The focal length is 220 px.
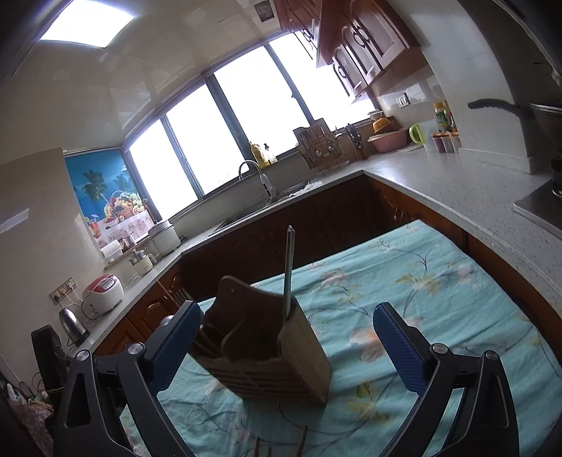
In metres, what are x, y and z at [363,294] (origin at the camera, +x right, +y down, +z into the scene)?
(0.136, 0.093, 0.351)

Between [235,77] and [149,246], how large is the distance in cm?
173.5

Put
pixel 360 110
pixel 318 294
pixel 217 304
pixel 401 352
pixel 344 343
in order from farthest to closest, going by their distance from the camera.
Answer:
pixel 360 110
pixel 318 294
pixel 344 343
pixel 217 304
pixel 401 352

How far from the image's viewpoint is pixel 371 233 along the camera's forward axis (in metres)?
1.21

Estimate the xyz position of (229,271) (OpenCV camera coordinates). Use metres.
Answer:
(-0.388, 0.215, 1.483)

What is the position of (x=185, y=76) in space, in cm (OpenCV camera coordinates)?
(-89.9, -149.6, 138.0)

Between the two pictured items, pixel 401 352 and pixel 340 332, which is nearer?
pixel 401 352

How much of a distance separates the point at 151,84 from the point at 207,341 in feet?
6.64

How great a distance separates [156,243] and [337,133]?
69.19 inches

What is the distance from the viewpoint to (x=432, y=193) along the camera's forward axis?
440mm

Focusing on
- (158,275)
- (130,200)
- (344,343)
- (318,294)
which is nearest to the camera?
(344,343)

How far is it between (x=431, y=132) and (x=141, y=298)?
5.796ft

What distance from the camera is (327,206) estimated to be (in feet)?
3.94

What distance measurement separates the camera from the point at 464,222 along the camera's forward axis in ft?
0.97

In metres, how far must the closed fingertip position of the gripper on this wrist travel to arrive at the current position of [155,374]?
0.09

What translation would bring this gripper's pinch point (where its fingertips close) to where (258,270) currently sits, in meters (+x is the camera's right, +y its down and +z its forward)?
(-0.177, 0.163, 1.303)

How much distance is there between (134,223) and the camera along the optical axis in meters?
1.78

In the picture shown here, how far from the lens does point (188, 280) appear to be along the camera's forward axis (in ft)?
4.96

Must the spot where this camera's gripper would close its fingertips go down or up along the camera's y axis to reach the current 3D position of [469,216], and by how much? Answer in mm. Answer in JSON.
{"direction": "up", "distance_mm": 80}

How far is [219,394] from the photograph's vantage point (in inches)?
10.71

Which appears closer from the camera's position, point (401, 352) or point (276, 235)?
point (401, 352)

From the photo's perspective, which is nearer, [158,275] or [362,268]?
[362,268]

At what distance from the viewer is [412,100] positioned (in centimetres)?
93.8

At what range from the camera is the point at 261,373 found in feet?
0.63

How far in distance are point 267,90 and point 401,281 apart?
73.11 inches

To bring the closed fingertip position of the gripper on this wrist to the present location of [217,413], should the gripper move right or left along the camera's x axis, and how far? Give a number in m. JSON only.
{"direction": "left", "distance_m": 0.102}

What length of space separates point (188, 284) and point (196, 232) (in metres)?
0.66
